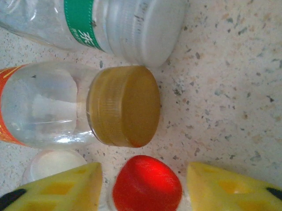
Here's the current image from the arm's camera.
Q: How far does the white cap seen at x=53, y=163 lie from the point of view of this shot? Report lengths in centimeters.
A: 11.2 cm
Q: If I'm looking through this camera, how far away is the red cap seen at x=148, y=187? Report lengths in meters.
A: 0.070 m
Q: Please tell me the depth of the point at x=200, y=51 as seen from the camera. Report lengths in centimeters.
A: 9.0 cm
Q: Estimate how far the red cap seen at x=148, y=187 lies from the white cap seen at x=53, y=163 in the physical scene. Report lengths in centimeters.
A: 7.4 cm
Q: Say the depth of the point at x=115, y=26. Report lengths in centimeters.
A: 7.3 cm
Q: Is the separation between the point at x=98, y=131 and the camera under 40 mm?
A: no
